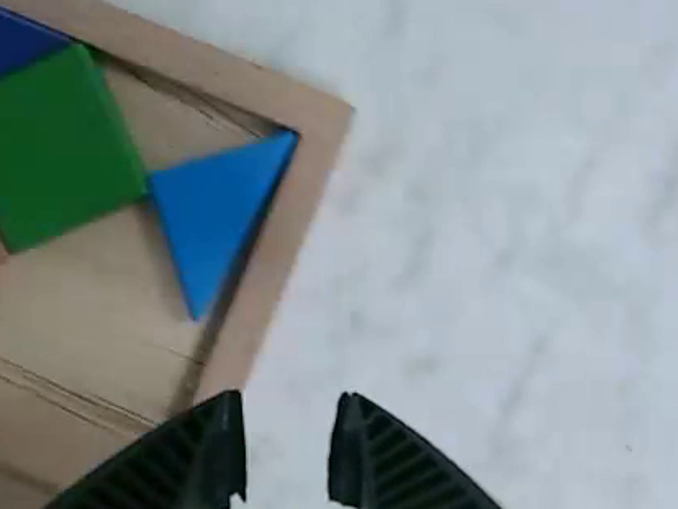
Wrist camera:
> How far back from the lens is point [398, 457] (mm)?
The depth is 105 mm.
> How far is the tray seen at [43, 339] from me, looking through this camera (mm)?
Its depth is about 170 mm.
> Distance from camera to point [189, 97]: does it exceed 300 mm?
no
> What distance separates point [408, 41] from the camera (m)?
It's about 0.169 m away.
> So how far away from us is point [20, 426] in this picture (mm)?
Point [20, 426] sits about 171 mm away.
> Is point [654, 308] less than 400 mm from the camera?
yes
